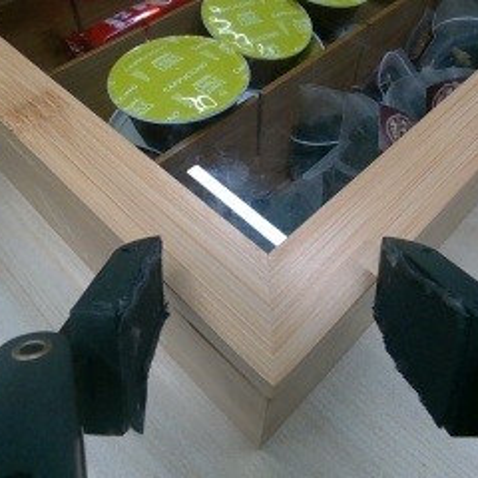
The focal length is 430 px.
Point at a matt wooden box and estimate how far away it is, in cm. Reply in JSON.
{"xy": [269, 307], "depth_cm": 10.2}
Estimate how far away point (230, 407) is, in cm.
15.1
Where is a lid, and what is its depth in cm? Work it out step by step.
Location: (178, 78)
Edge pixels: (108, 79), (247, 79)
Size in pixels = 247 - 108 = 139 px
True size ≈ 5.2 cm
Distance from the camera = focal length · true size / size in pixels = 430 · 5.2 / 139 = 16.1 cm
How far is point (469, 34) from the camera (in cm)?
19.4
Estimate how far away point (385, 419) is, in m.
0.169
